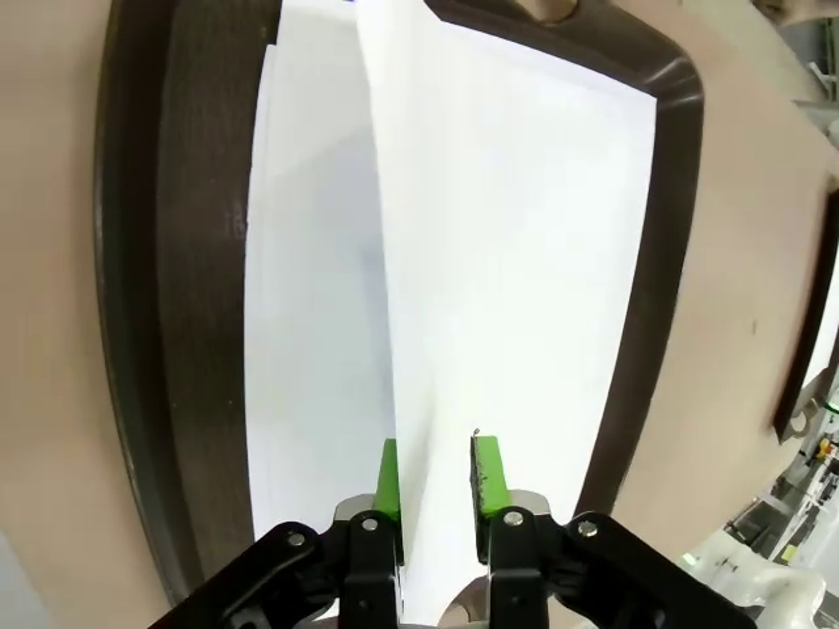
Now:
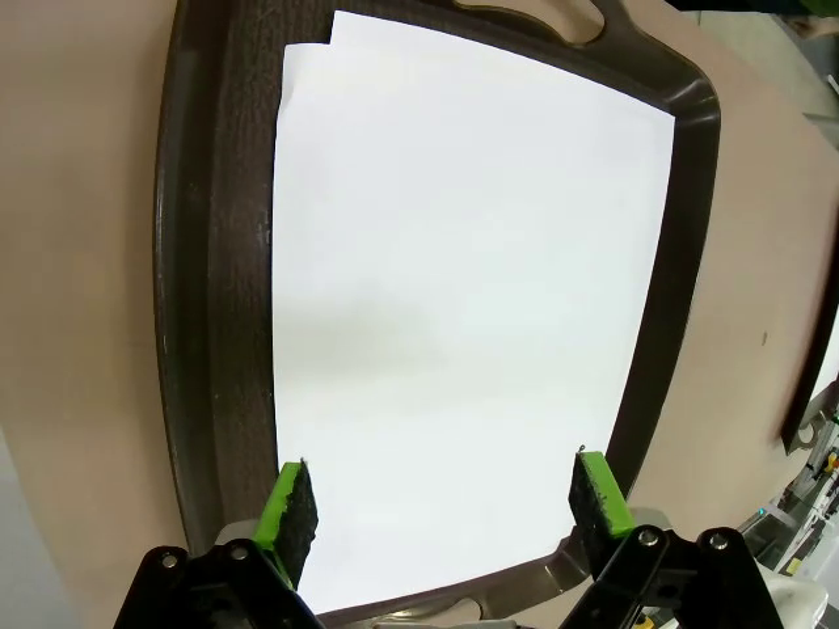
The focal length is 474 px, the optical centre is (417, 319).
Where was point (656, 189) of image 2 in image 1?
[637, 174]
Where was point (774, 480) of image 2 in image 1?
[767, 468]
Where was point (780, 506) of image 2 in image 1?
[773, 493]
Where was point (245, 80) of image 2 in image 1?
[191, 70]
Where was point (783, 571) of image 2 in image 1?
[778, 559]
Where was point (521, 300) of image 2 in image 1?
[495, 295]
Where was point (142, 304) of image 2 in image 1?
[93, 312]
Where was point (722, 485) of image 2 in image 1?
[715, 477]
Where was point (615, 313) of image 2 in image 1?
[598, 306]
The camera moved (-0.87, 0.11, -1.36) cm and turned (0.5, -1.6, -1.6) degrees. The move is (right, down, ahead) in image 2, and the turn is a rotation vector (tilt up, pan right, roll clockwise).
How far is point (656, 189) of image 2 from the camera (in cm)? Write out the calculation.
Same point in image 1: (637, 174)
Lens distortion: too large to triangulate
Depth by eye ≈ 25.6 cm
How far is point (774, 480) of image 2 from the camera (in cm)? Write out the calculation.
Same point in image 1: (767, 468)
Lens distortion: too large to triangulate
Depth by eye ≈ 62.7 cm
